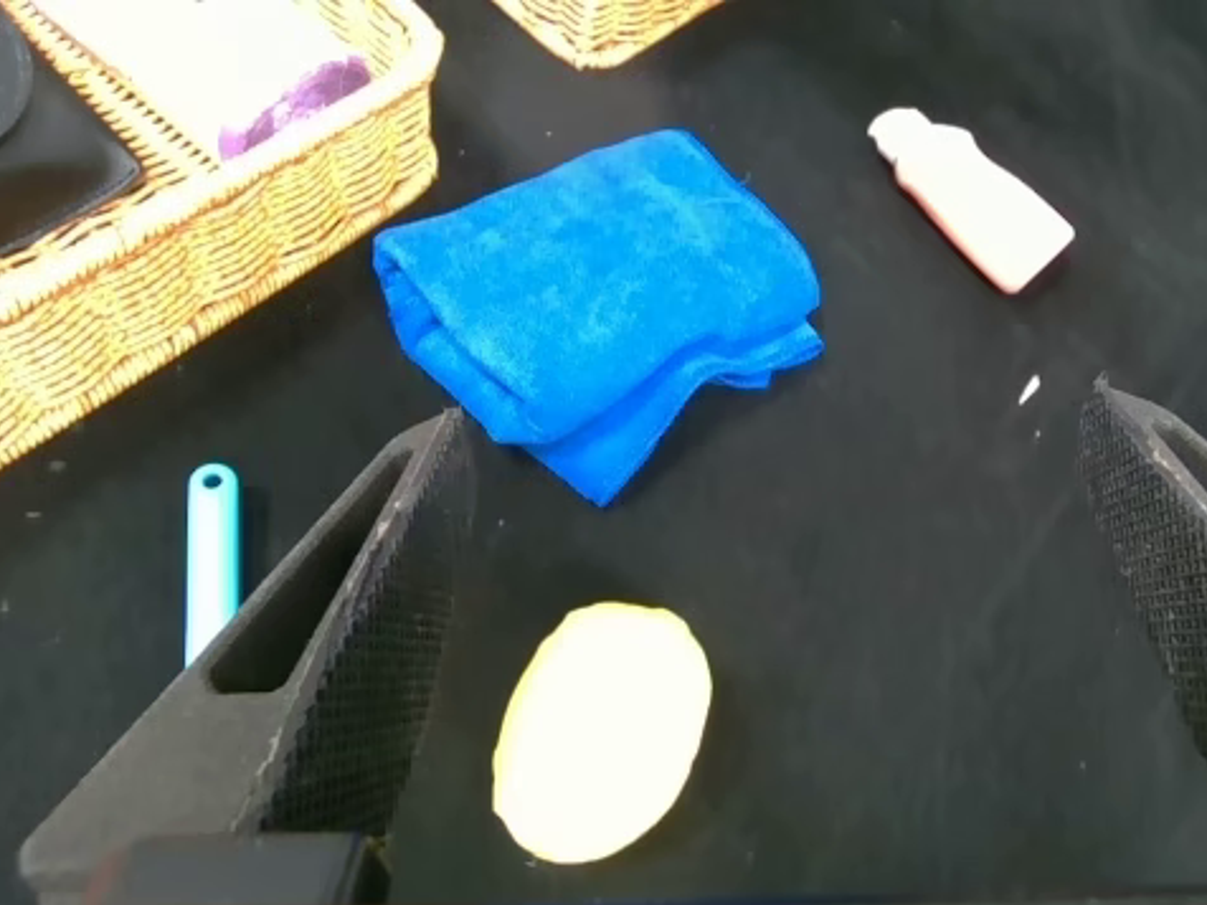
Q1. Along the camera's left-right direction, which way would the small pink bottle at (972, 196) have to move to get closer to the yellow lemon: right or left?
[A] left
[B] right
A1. [A] left

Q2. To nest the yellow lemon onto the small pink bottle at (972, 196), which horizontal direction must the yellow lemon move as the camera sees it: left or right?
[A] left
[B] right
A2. [B] right

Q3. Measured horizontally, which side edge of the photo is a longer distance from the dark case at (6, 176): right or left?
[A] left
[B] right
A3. [B] right

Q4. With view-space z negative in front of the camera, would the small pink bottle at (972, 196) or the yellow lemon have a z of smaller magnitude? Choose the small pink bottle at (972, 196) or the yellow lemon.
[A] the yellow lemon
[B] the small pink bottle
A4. [A] the yellow lemon

